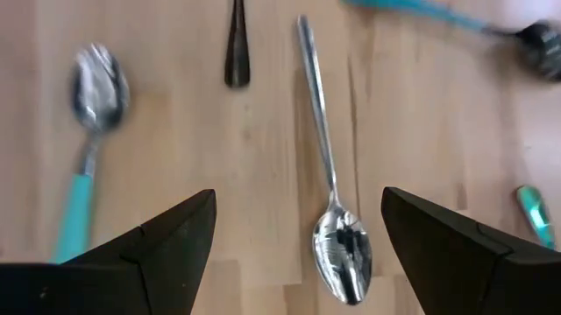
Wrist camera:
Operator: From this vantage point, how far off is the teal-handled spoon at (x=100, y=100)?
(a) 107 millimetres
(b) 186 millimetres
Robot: b
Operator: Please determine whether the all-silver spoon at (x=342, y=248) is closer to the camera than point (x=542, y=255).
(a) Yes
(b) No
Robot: b
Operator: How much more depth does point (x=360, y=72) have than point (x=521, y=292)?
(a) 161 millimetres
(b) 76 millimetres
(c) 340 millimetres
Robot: a
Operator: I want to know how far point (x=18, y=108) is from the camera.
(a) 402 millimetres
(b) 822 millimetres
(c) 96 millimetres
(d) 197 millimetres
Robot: d
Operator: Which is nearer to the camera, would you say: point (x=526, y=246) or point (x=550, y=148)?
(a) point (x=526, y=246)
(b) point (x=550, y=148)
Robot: a
